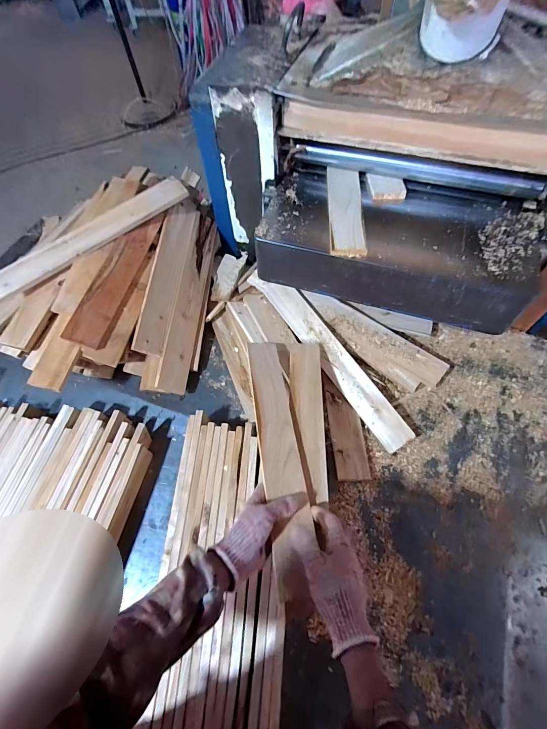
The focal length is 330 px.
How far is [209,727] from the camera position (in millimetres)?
469

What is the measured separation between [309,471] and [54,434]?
1.766 feet

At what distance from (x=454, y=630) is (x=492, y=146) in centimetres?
82.0

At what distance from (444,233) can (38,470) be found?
3.063 feet

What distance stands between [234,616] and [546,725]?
50.0cm

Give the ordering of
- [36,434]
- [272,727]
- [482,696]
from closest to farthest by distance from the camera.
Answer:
[272,727] → [482,696] → [36,434]

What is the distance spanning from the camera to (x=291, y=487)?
1.761 feet

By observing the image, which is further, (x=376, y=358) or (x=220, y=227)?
(x=220, y=227)

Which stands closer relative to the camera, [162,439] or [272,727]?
[272,727]

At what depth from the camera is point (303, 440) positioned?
0.611 meters

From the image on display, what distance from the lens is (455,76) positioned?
1.721ft

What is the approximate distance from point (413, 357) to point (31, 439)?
851 mm

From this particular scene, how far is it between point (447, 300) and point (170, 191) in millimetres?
670

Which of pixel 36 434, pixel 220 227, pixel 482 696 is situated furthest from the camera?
pixel 220 227

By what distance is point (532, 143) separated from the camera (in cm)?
53.5

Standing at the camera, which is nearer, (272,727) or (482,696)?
(272,727)

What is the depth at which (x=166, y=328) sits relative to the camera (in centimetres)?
76.9

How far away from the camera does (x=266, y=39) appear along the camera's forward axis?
2.313 feet

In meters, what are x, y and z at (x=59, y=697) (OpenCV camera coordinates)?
(-0.287, 0.448, 0.446)

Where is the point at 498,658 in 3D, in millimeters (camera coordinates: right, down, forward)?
(368, 481, 542)

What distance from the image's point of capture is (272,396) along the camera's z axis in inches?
25.65

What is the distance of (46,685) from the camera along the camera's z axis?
439mm

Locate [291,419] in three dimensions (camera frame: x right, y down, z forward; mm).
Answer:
(34, 105, 632)
